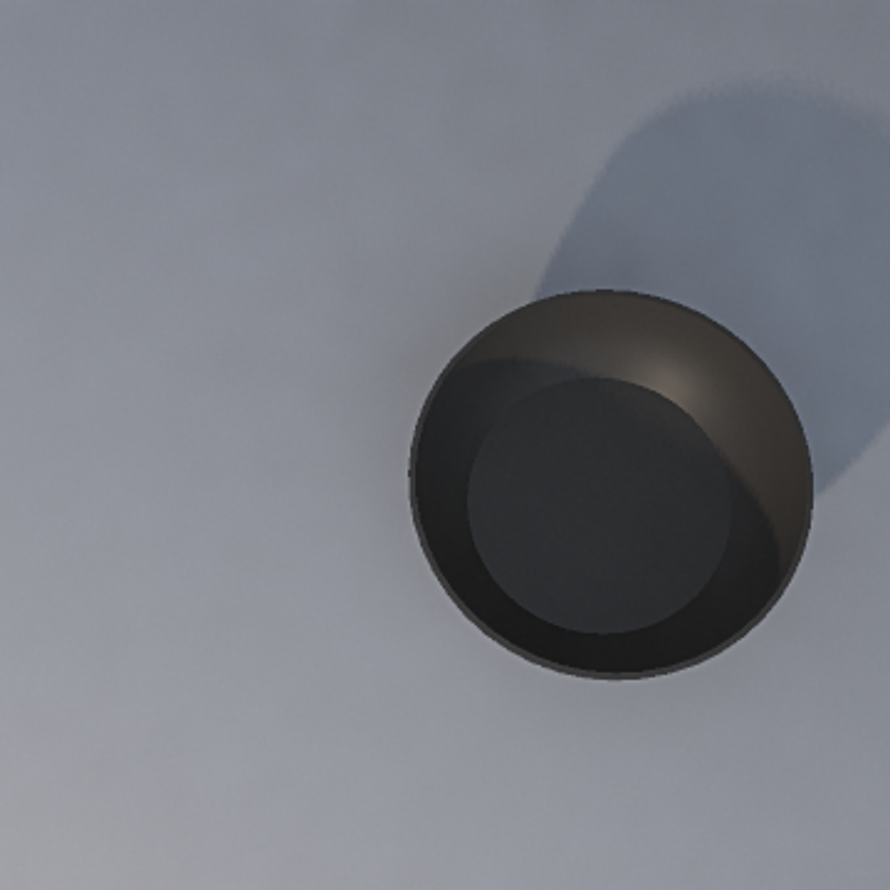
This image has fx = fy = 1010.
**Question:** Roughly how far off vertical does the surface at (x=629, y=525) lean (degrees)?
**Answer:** Approximately 90°.

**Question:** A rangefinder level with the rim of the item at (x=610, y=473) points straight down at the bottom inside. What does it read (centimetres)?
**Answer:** Approximately 4 centimeters.

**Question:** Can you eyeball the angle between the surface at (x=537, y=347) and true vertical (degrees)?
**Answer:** Approximately 28°.

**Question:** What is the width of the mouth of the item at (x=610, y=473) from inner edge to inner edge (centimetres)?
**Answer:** Approximately 14 centimeters.

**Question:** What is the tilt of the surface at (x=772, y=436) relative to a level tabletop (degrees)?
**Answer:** Approximately 71°.

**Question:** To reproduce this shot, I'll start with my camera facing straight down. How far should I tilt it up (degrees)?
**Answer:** Approximately 17°.

